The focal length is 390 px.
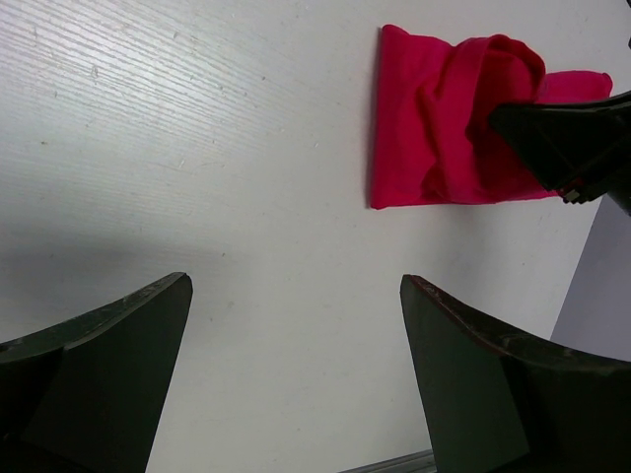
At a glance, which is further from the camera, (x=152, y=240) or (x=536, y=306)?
(x=536, y=306)

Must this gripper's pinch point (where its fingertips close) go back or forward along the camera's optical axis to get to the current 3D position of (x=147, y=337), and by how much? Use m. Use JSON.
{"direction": "back", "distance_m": 0.036}

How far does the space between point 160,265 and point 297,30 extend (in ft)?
0.669

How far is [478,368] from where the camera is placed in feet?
0.270

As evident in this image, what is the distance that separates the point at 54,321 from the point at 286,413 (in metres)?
0.232

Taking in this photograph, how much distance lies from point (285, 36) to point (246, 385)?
294mm

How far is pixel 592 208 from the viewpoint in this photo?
66.0 cm

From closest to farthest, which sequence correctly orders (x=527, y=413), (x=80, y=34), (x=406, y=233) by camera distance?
(x=527, y=413)
(x=80, y=34)
(x=406, y=233)

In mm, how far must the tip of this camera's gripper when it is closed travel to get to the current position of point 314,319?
234

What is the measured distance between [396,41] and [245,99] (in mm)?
138

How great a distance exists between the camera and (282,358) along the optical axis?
365 mm

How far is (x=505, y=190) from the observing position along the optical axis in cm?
37.2

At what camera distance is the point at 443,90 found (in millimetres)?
319

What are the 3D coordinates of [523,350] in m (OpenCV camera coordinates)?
(0.042, 0.022, 0.076)

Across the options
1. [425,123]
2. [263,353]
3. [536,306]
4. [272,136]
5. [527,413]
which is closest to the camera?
[527,413]

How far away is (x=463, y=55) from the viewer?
31.6 centimetres

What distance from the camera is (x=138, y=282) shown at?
27.5cm

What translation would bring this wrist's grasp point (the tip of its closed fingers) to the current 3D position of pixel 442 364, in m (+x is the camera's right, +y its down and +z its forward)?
(0.042, 0.017, -0.044)

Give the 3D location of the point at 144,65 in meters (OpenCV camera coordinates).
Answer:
(-0.104, -0.111, 0.243)

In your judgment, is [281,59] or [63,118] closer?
[63,118]

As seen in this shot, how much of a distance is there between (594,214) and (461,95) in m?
0.517

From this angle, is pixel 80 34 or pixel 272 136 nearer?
pixel 80 34

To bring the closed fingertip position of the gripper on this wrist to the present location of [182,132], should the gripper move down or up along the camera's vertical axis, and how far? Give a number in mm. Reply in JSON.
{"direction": "up", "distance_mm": 91}

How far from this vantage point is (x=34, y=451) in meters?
0.071

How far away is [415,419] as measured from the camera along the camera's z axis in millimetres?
522

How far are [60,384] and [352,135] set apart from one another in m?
0.308

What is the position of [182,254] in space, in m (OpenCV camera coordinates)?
(-0.093, 0.011, 0.288)
